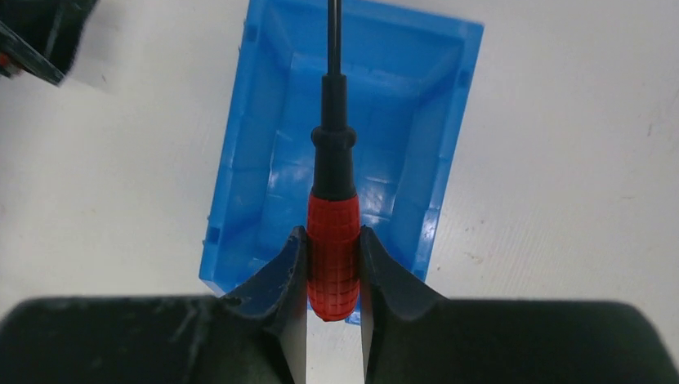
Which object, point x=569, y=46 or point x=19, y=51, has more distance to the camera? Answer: Point x=569, y=46
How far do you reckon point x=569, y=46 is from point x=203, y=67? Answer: 35.1 cm
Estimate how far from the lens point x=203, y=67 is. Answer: 33.9 cm
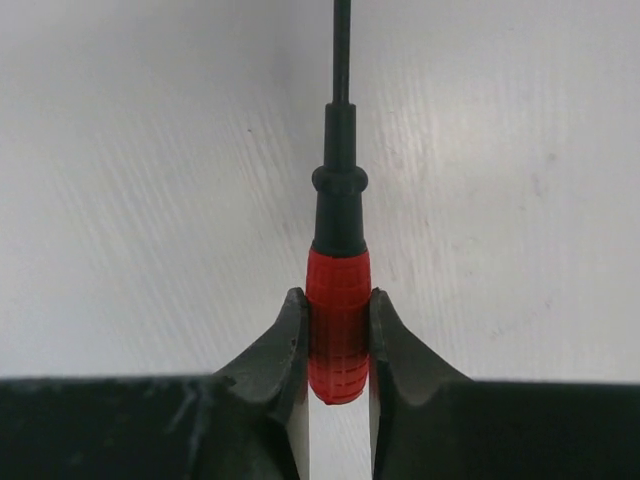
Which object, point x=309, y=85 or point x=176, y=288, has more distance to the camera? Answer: Point x=176, y=288
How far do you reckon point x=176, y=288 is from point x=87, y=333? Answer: 5.6 cm
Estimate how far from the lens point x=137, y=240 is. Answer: 21.1 cm
